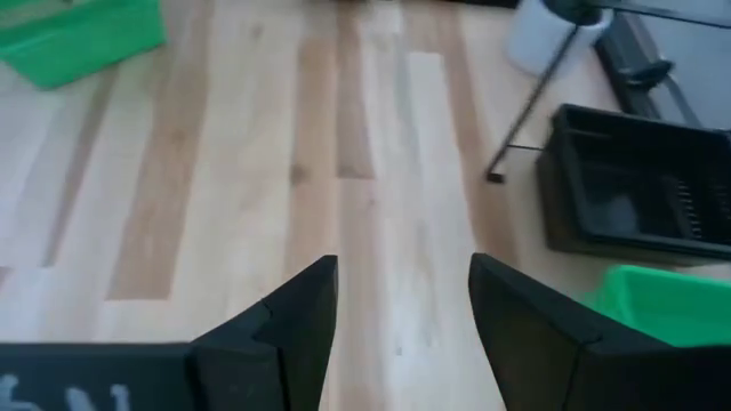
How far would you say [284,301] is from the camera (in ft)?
0.24

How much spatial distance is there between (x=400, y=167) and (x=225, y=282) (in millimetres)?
199

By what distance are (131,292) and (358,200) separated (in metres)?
0.20

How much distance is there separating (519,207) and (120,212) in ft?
1.14

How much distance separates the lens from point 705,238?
1.007 ft

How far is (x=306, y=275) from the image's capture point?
9.0cm

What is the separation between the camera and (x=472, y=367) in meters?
0.30

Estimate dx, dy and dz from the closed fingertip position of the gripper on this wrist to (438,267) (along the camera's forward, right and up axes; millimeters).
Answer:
(228, 54, -36)

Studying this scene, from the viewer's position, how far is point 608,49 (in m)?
0.51

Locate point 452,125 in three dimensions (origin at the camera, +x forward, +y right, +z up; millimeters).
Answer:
(421, 97, 94)

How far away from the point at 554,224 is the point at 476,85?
0.23m

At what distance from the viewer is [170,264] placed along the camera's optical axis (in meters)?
0.30

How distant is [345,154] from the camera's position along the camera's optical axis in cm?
38.0

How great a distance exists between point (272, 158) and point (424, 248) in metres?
0.17

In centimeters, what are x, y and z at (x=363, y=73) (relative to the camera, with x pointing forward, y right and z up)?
(43.9, -0.4, 15.9)

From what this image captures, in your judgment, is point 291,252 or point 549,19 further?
point 549,19

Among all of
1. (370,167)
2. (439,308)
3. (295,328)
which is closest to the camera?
(295,328)

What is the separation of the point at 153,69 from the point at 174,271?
235 millimetres

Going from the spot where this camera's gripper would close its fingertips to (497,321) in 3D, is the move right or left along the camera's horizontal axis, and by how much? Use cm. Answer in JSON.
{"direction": "right", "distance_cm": 2.0}

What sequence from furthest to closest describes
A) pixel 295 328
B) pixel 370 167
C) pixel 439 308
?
pixel 370 167 → pixel 439 308 → pixel 295 328

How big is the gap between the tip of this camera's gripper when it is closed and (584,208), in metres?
0.20

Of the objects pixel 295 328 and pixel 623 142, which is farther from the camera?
pixel 623 142

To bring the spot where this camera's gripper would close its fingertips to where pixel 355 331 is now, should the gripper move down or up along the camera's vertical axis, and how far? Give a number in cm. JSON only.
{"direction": "down", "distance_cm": 8.2}

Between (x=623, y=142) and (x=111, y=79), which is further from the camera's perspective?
(x=111, y=79)

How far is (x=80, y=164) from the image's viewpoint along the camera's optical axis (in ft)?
1.10

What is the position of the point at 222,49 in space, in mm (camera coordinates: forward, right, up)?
(425, -167, 182)

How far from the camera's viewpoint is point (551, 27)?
42.0cm
